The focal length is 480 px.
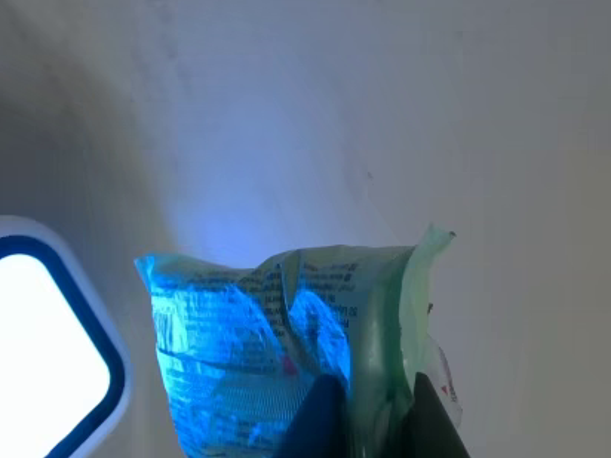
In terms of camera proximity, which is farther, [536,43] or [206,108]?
[206,108]

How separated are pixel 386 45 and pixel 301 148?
54 mm

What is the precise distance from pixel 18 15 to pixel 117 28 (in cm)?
3.9

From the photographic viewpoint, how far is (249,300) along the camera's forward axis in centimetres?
11.2

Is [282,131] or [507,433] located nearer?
[282,131]

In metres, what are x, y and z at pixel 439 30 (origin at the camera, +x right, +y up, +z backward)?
(0.053, 0.078, -0.183)

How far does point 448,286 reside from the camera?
0.21m

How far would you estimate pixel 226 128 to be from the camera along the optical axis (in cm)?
20.7

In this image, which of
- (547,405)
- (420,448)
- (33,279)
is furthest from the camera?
(547,405)

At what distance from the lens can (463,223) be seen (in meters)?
0.20

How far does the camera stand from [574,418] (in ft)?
0.74

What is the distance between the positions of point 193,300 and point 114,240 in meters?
0.12

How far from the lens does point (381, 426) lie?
0.07 metres

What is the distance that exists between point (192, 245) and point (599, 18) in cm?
19.4

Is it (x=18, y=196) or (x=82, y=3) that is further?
(x=18, y=196)

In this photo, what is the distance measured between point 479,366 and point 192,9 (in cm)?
20.3

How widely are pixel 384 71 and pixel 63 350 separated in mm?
158

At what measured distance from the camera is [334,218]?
0.699ft

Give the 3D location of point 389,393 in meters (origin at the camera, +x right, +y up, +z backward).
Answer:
(0.014, -0.028, -0.079)

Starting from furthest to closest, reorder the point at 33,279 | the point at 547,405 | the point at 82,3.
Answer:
1. the point at 547,405
2. the point at 82,3
3. the point at 33,279

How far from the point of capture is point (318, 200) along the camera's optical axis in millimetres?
211

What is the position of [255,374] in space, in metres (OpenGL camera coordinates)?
(-0.011, -0.034, -0.114)

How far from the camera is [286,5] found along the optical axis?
190 millimetres
